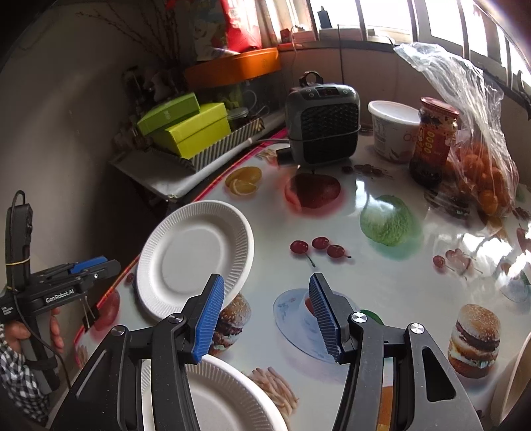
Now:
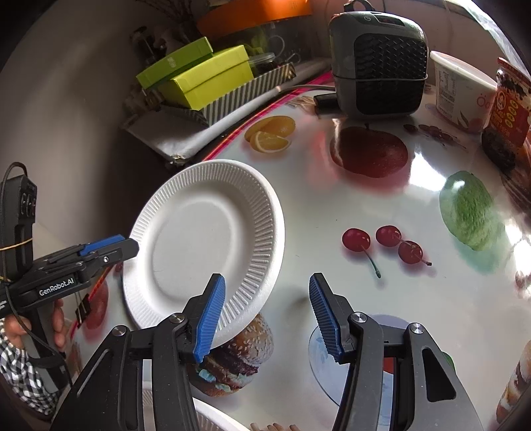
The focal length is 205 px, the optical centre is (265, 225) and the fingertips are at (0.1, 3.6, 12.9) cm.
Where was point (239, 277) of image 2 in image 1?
[225, 275]
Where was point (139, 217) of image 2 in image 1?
[148, 240]
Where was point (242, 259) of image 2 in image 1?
[228, 263]
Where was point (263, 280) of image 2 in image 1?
[241, 274]
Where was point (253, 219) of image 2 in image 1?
[234, 238]
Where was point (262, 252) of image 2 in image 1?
[240, 258]
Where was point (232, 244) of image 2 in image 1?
[221, 254]
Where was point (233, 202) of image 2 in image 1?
[220, 228]
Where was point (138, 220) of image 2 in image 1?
[148, 242]
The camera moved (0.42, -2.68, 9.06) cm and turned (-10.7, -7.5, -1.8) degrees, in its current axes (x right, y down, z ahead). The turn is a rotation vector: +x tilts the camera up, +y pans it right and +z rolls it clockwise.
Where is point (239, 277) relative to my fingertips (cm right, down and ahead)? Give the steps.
Same point in image 1: (225, 275)
Lens distortion: small
Without the rotation = (225, 275) rotated by (10.7, 7.5, 1.8) degrees = (252, 234)
Disparity in y = 234 - 277 = -43 px
Pixels from centre = 234 - 225 = 9 px
Depth = (focal length * move down - pixels from centre * move ahead) / disparity = (205 * (-2.68) - 9 * 9.06) / (-43) = (-549.4 - 81.54) / (-43) = -630.94 / (-43) = 14.7 cm
Right of the camera: about -1.9 cm
Down from the camera: about 3.9 cm
Offset = (right, down, depth) - fingertips = (-1.9, 3.9, 14.7) - (0.1, 3.6, 12.9) = (-2.0, 0.3, 1.8) cm
Would the fingertips close on that exact spot? no
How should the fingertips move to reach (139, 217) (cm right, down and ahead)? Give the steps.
Same point in image 1: (148, 240)
Lens distortion: significant, but it mostly cancels in the depth
Without the rotation = (148, 240) rotated by (10.7, 7.5, 1.8) degrees = (181, 199)
Disparity in x = 181 - 139 = 42 px
Pixels from centre = 181 - 265 = -84 px
Depth = (focal length * move right - pixels from centre * move ahead) / disparity = (205 * 0.42 - (-84) * 9.06) / 42 = (86.1 - (-761.04)) / 42 = 847.14 / 42 = 20.2 cm
Right of the camera: about -14.4 cm
Down from the camera: about -0.9 cm
Offset = (right, down, depth) - fingertips = (-14.4, -0.9, 20.2) - (0.1, 3.6, 12.9) = (-14.5, -4.5, 7.3) cm
Would the fingertips close on that exact spot? no
